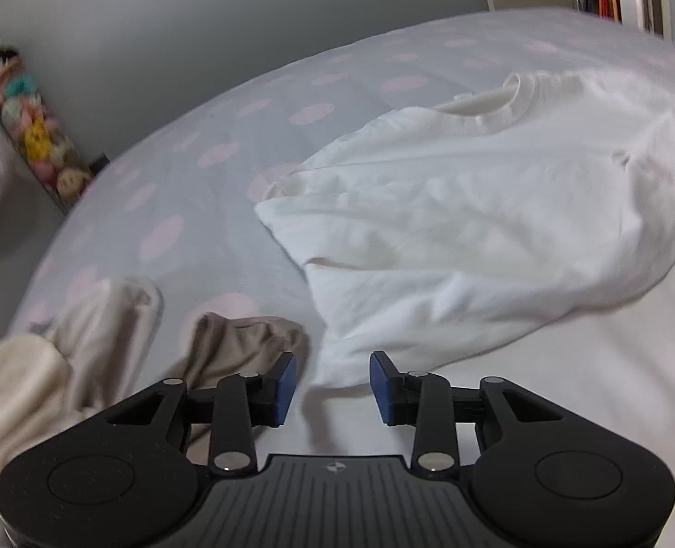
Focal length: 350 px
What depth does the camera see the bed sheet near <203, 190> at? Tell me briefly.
Roughly 0.369 metres from the viewpoint.
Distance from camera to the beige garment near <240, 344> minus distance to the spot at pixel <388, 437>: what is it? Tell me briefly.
Roughly 0.066 metres farther from the camera.
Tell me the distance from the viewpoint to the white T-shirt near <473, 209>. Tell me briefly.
Somewhere near 0.208 metres.
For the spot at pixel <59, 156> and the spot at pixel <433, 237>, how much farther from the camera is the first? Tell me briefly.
by 1.025 metres
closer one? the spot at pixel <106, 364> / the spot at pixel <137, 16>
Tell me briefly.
The spot at pixel <106, 364> is closer.
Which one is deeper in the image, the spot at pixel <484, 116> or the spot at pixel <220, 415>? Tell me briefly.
Looks like the spot at pixel <484, 116>.
